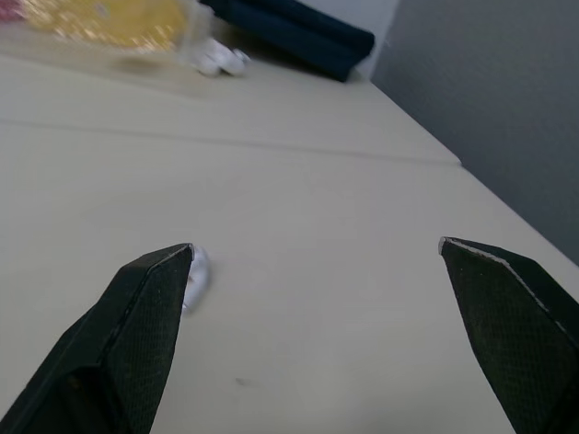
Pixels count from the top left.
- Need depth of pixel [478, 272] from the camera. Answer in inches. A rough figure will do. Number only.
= 3
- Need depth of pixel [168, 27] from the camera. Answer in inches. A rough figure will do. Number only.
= 15
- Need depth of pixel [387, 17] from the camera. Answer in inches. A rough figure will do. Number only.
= 26
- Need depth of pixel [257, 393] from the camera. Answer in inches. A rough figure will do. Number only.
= 5
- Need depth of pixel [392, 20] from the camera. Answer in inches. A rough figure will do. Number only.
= 26
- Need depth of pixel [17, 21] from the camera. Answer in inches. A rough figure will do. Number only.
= 14
